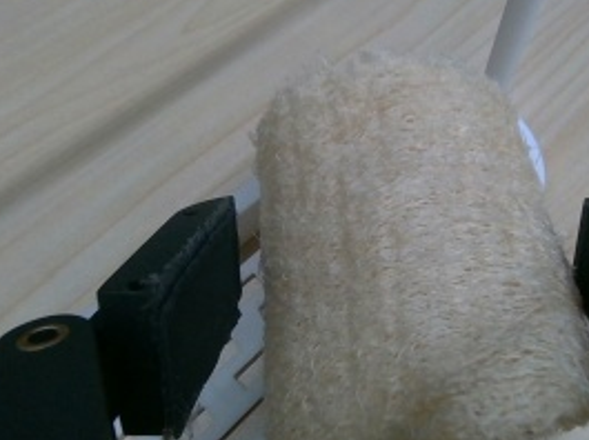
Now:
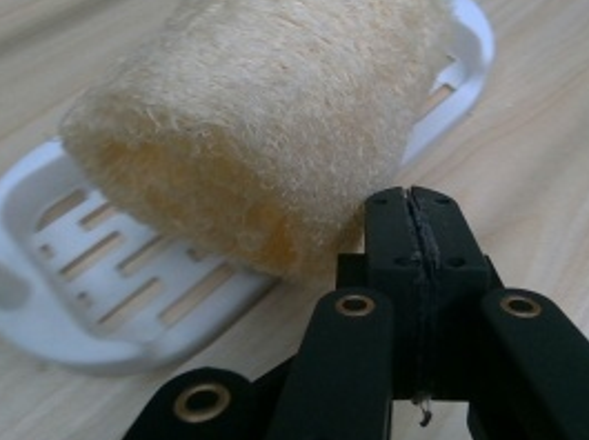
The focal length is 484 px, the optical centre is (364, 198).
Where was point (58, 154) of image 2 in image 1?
hidden
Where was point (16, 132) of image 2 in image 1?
[22, 303]
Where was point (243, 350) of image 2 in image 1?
out of view
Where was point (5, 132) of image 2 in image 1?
[10, 303]
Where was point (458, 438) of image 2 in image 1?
out of view
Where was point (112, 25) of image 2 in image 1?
[121, 160]
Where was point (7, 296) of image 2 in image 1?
out of view
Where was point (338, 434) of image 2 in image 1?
on the gripper
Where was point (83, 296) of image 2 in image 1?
out of view
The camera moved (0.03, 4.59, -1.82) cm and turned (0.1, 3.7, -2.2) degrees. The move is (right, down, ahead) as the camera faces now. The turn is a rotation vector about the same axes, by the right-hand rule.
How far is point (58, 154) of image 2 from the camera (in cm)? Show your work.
Match in image 1: hidden, so can't triangulate
Estimated depth ≈ 12.6 cm
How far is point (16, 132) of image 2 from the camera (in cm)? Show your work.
Match in image 1: (22, 303)
Lens distortion: small
With the camera's turn undone = (22, 303) rotated by (-0.1, -3.7, 2.2) degrees = (-31, 295)
Parallax in y = 295 - 132 = 163 px
Pixels from centre = 295 - 198 = 97 px
Depth = (focal length · move down - pixels from centre · move ahead) / parallax = (484 · 4.59 - 97 · (-1.82)) / 163 = (2221.56 - (-176.54)) / 163 = 2398.1 / 163 = 14.7 cm
